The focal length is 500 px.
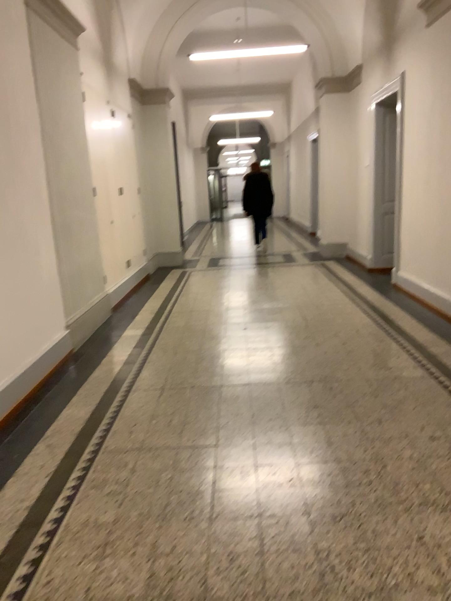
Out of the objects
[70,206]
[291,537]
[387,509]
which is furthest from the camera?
[70,206]

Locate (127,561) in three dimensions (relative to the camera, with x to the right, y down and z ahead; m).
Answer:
(-0.36, 0.98, 1.83)

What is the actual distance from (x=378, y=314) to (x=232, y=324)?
1.42 metres

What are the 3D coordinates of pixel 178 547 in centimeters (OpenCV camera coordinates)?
(-17, 96, 190)

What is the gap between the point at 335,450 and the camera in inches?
99.1

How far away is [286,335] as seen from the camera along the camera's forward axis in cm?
444

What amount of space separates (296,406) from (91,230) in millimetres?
2933

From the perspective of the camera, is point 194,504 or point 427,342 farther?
point 427,342

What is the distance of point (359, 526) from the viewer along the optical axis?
1.96m

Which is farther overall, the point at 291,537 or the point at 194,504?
the point at 194,504

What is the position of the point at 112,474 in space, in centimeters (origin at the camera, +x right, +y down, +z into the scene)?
(-54, 87, 241)

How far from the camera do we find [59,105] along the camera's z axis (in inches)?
167

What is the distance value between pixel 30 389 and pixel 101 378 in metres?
0.54

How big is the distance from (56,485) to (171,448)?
593 mm

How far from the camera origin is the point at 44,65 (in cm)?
400

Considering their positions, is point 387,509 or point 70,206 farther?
point 70,206

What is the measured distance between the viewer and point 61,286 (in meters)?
4.39

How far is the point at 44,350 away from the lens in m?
3.79

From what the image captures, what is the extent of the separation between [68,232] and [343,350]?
261cm

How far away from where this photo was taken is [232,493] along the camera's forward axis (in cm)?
221

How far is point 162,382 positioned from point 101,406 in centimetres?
49

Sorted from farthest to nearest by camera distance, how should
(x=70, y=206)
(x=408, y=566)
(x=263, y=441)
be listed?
(x=70, y=206), (x=263, y=441), (x=408, y=566)

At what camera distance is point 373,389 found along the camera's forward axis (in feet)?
10.5
